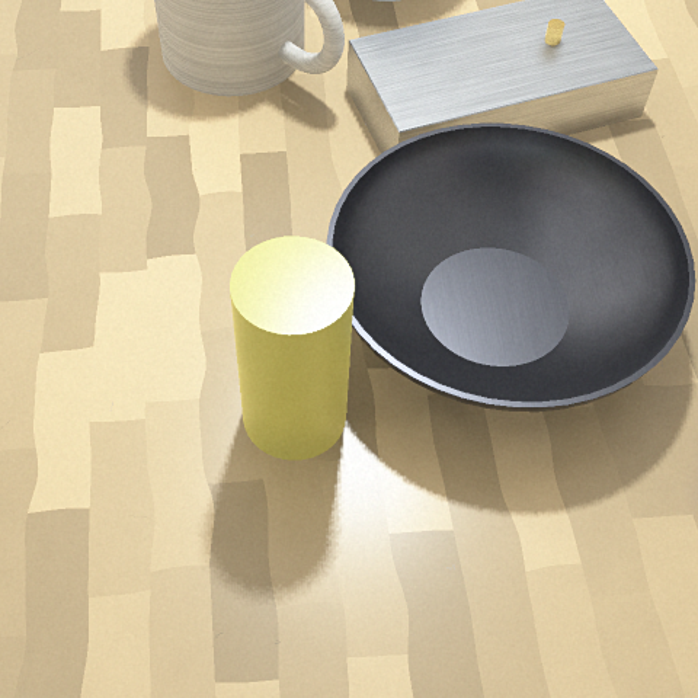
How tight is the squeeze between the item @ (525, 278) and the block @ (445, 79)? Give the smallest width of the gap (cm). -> 1.4
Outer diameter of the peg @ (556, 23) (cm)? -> 0.8
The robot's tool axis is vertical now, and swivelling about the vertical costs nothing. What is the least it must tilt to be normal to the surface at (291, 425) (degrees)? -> 90
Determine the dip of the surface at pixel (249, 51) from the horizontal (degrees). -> 90
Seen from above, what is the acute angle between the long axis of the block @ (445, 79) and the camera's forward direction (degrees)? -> 67
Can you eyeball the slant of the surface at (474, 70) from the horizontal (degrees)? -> 0
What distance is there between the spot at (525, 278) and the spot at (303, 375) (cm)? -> 14.3
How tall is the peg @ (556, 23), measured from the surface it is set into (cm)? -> 1.0
